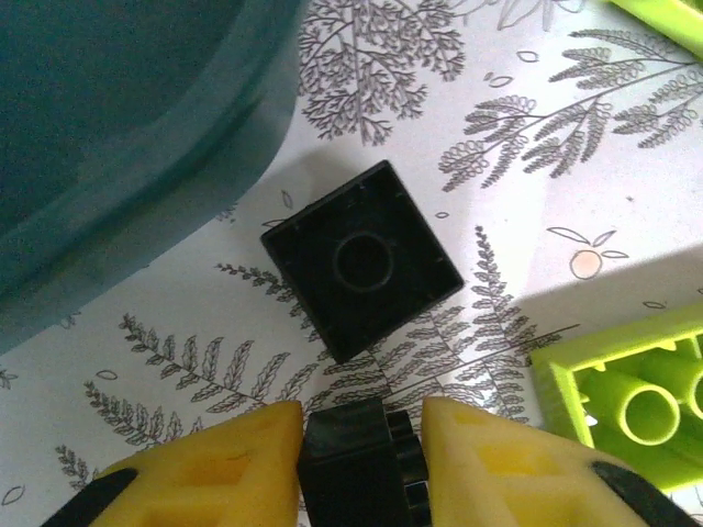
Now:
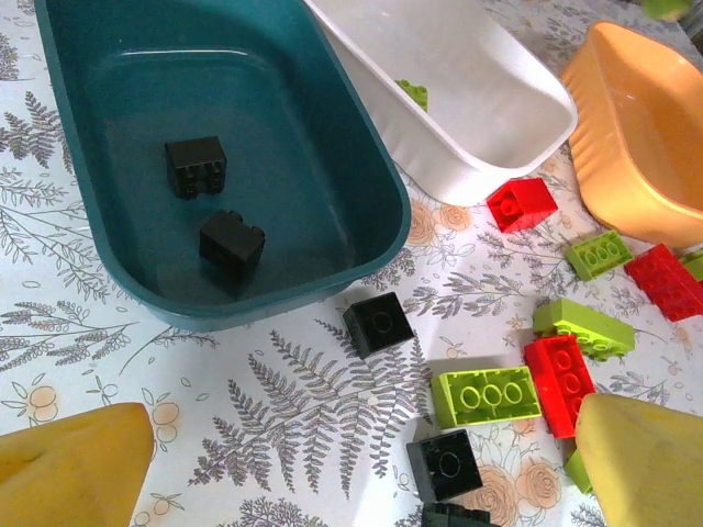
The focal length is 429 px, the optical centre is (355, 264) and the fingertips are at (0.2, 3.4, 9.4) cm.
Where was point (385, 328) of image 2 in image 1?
[377, 277]
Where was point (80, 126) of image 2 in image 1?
out of view
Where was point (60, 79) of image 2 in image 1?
out of view
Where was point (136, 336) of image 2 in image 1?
out of view
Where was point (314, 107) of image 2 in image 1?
out of view
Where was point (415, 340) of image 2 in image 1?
[483, 260]
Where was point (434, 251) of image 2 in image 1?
out of view
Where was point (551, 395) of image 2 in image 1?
out of view
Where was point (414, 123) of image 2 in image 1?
out of view
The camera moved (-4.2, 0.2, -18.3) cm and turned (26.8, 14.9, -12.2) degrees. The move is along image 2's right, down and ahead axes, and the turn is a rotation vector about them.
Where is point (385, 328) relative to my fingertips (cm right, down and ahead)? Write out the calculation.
Match in image 1: (377, 277)
Lens distortion: small
Corrected for the turn = (377, 277) rotated by (-26.8, -14.9, 12.2) degrees = (230, 492)
Parallax in y = 492 - 328 = 164 px
Pixels from centre = 492 - 264 = 228 px
Depth = (focal length · move down - pixels from centre · move ahead) / parallax = (429 · 0.2 - 228 · (-18.3)) / 164 = (85.8 - (-4172.4)) / 164 = 4258.2 / 164 = 26.0 cm
Right of the camera = (x - centre x) · depth / focal length = (385 - 355) · 26.0 / 429 = 1.8 cm
Down from the camera = (y - centre y) · depth / focal length = (328 - 264) · 26.0 / 429 = 3.9 cm
Offset = (right, down, depth) - fingertips = (1.8, 3.9, 26.0) - (0.2, 3.4, 9.4) = (1.6, 0.5, 16.6) cm
Is that point where the fingertips would close? no
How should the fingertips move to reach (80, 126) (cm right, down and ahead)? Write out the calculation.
Match in image 1: out of view, so can't triangulate
Estimated depth ≈ 22.2 cm
Right of the camera ≈ -14.4 cm
Down from the camera ≈ -7.2 cm
Offset = (right, down, depth) - fingertips = (-14.4, -7.2, 22.2) - (0.2, 3.4, 9.4) = (-14.6, -10.6, 12.8) cm
Is that point where the fingertips would close? no
